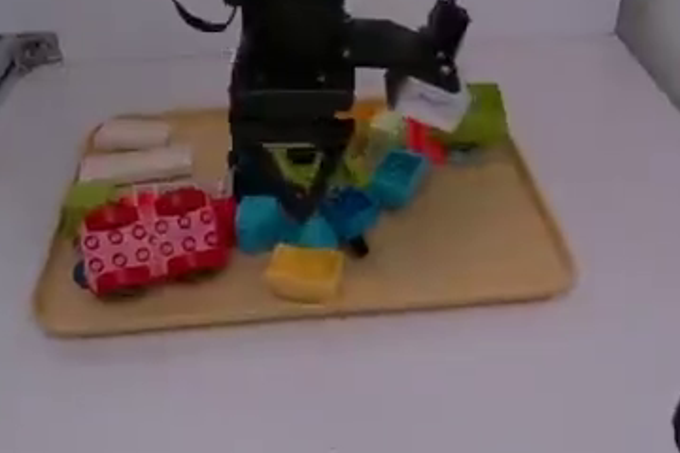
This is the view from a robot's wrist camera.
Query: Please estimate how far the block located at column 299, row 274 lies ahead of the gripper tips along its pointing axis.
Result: around 33.7 centimetres
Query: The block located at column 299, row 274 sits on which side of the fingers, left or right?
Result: left
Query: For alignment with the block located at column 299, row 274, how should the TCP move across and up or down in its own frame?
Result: left: 2.0 centimetres and down: 23.2 centimetres
